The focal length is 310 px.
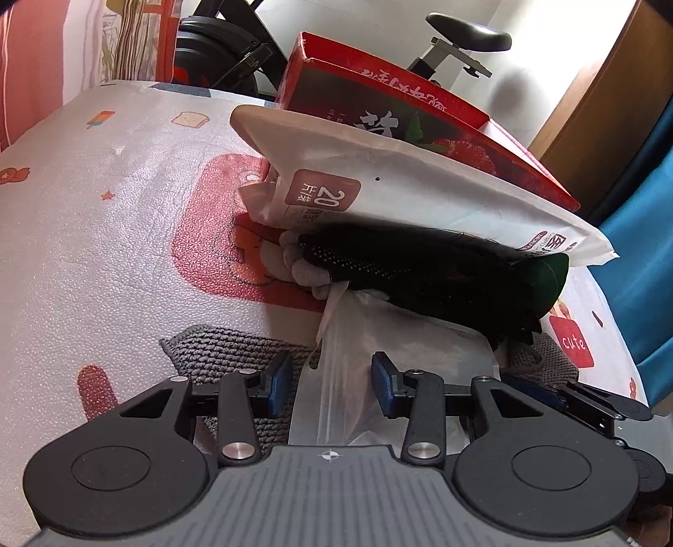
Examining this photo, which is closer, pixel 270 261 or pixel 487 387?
pixel 487 387

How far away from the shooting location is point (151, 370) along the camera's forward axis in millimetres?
142

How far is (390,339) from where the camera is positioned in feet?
0.613

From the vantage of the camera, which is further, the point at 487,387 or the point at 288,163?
the point at 288,163

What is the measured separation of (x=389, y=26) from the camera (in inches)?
31.41

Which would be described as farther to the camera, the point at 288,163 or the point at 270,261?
the point at 270,261

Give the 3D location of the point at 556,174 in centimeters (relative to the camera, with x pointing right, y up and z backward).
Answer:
(56.0, 27.5, -60.4)

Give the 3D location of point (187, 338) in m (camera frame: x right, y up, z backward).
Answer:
(-0.080, -0.030, -0.162)

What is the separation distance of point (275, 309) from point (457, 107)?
394 mm

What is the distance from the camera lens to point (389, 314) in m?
0.201

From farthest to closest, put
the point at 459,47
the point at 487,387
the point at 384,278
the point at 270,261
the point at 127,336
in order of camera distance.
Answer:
the point at 459,47
the point at 270,261
the point at 384,278
the point at 127,336
the point at 487,387

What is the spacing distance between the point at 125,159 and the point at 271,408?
269 millimetres

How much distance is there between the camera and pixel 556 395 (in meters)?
0.177

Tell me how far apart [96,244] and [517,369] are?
1.113 feet

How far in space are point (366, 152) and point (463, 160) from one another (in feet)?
0.419

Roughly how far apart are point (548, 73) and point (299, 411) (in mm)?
937

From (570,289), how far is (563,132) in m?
0.392

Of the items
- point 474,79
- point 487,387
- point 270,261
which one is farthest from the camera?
point 474,79

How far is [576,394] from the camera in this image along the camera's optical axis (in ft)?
0.563

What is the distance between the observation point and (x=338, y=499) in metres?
0.047

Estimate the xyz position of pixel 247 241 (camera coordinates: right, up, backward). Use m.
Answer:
(-0.061, 0.031, -0.225)

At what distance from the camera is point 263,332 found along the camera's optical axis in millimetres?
184

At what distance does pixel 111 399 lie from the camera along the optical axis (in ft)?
0.402
